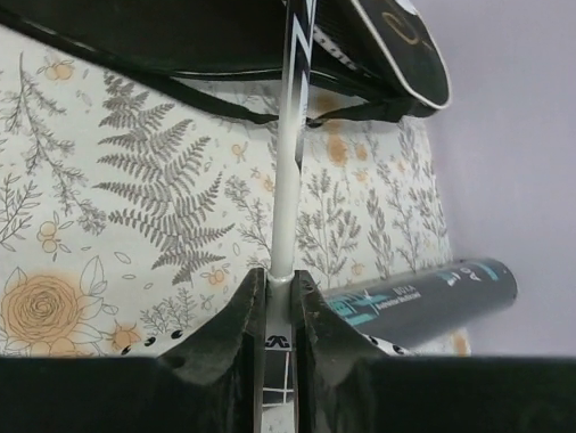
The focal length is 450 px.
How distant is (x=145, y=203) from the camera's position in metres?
0.313

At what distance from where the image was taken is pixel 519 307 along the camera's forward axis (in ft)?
1.744

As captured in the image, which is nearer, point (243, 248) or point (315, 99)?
point (243, 248)

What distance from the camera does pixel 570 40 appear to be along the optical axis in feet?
1.510

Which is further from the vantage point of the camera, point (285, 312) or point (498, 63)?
point (498, 63)

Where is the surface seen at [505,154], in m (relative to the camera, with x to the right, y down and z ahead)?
(0.254, -0.072, 0.523)

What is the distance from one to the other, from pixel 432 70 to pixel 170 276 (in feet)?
1.000

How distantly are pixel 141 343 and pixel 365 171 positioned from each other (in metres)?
0.292

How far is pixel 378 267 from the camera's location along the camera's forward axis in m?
0.470

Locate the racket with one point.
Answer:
[285, 209]

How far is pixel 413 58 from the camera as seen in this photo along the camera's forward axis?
0.392 metres

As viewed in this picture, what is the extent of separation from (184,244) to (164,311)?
5.1 cm

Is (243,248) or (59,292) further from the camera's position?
(243,248)

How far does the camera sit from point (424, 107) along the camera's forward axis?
398 mm

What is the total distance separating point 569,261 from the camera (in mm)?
486

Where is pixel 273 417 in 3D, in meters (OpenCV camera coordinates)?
(-0.011, 0.161, 0.354)

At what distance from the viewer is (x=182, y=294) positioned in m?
0.320

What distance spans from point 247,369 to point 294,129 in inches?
3.40
